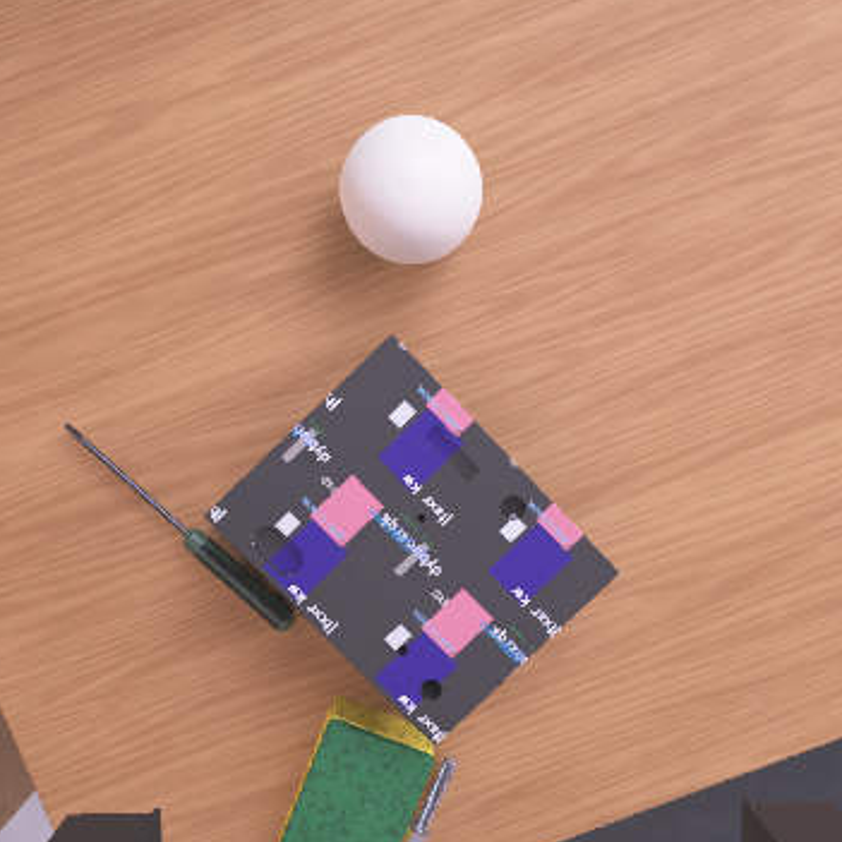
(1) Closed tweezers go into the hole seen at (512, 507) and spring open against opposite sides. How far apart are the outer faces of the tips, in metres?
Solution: About 0.011 m.
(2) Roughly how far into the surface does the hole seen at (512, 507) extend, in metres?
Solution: About 0.006 m.
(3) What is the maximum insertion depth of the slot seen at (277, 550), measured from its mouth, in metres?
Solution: About 0.005 m.
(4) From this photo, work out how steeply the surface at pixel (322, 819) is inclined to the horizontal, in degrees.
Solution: About 0 deg.
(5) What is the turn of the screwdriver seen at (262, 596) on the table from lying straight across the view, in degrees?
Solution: About 43 deg.
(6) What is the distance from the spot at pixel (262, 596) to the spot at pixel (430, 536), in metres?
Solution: About 0.109 m.
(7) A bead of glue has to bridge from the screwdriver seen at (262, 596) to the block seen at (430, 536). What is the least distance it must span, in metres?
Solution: About 0.021 m.
